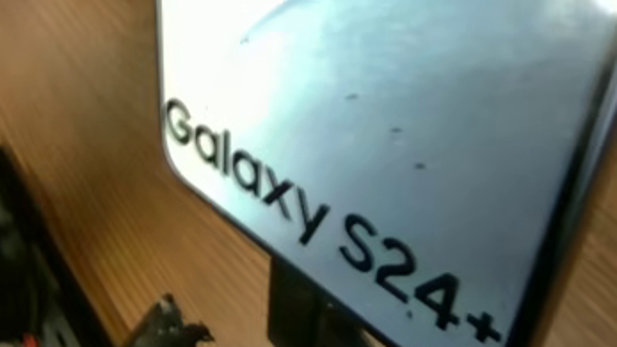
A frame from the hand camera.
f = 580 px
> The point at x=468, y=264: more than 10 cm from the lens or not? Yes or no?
no
